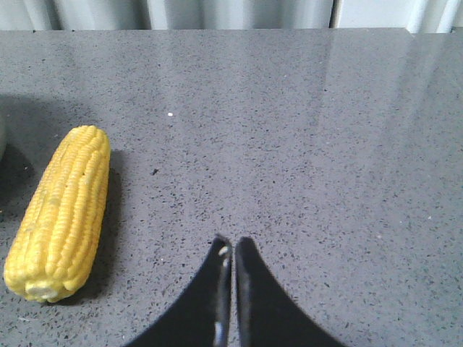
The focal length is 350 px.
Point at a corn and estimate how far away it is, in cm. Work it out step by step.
Position in the image: (48, 263)
Endpoints: (31, 200), (99, 228)
Size in the image = √((99 - 31)² + (228 - 200)²) = 74 px
Physical size ≈ 4.9 cm
Distance from the camera = focal length · physical size / size in the image = 350 · 4.9 / 74 = 23.2 cm
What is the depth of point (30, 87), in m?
0.453
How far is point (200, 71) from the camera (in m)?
0.486
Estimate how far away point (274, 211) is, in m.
0.296
